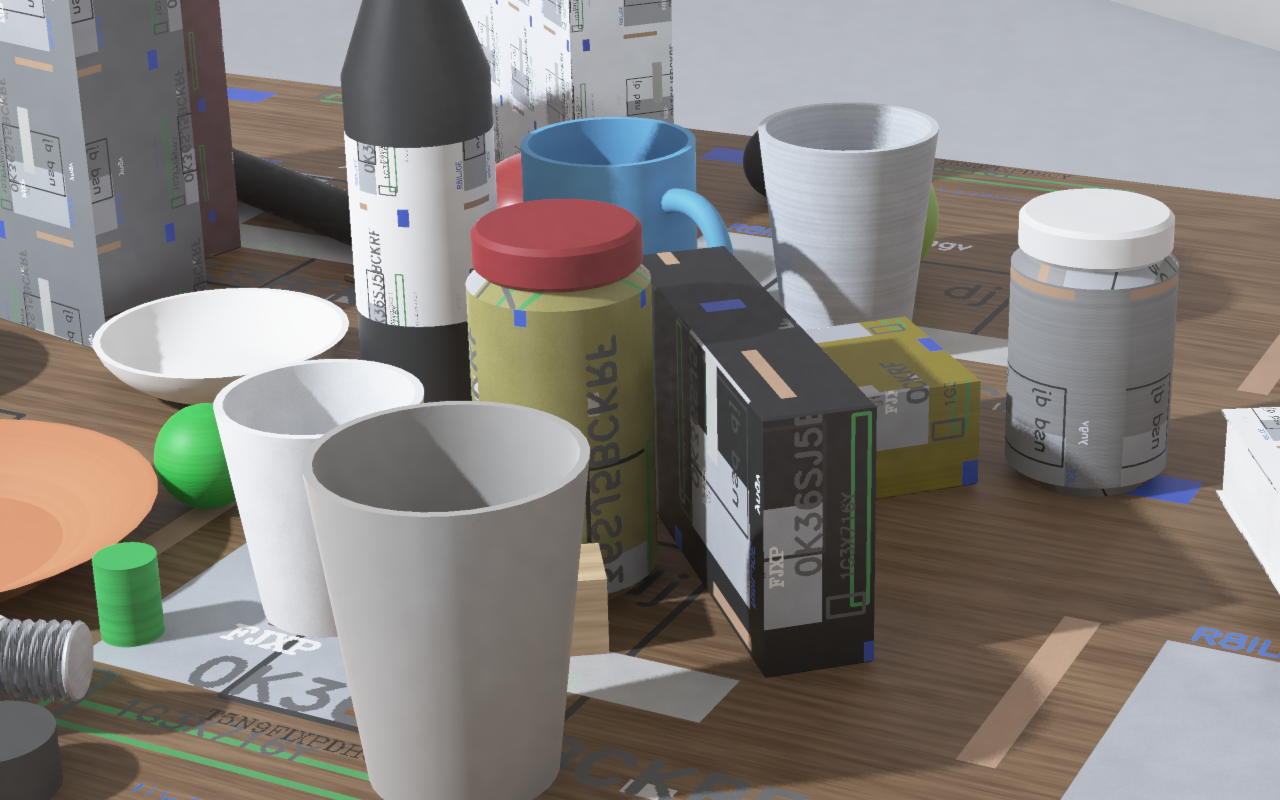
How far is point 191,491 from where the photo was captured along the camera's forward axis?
0.93 metres

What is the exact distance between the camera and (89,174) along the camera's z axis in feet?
3.51

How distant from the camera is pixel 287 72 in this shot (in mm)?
4440

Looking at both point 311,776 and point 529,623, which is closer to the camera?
point 529,623

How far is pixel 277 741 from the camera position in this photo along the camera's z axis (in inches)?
30.94

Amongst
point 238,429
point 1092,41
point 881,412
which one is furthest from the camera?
point 1092,41

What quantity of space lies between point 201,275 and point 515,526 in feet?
1.55

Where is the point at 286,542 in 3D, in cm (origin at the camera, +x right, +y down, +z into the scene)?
(-11.8, 4.7, 83.3)

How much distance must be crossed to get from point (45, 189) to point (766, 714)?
0.47m

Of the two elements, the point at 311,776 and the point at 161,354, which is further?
the point at 161,354

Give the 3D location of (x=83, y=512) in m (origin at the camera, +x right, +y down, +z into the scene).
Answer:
(-0.207, 0.042, 0.929)

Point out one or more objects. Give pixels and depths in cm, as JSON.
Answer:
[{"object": "bowl", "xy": [216, 339], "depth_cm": 109.7}, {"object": "box", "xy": [763, 465], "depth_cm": 78.6}]

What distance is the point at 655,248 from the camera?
3.404 ft

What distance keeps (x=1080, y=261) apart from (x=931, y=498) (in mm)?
107

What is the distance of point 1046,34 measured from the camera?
179.40 inches

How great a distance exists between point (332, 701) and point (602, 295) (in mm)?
159

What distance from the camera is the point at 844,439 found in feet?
2.59

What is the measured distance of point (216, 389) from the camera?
3.329ft
